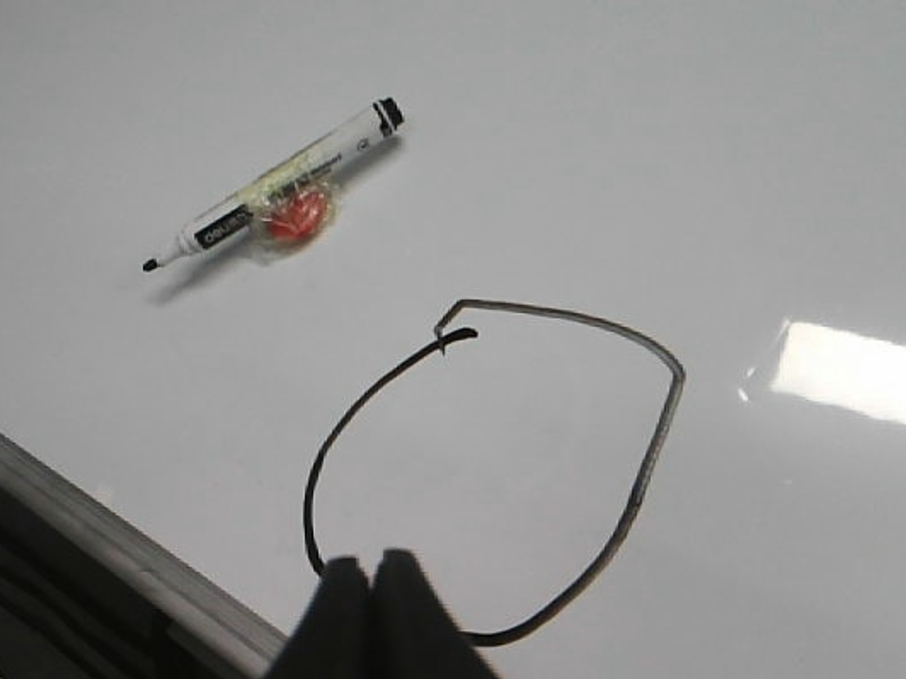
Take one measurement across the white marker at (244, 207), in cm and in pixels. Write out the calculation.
True span ≈ 14.1 cm
Edge pixels: (146, 270), (399, 109)
Span in pixels = √((399 − 146)² + (270 − 109)²) = 300 px
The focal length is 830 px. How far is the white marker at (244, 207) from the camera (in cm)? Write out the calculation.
Depth = focal length × true span ÷ span in pixels = 830 × 14.1 ÷ 300 = 39.0 cm
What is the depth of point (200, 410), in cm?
37.2
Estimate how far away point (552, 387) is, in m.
0.31
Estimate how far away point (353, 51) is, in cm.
41.9
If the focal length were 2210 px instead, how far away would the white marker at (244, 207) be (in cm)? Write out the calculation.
Depth = focal length × true span ÷ span in pixels = 2210 × 14.1 ÷ 300 = 103.9 cm
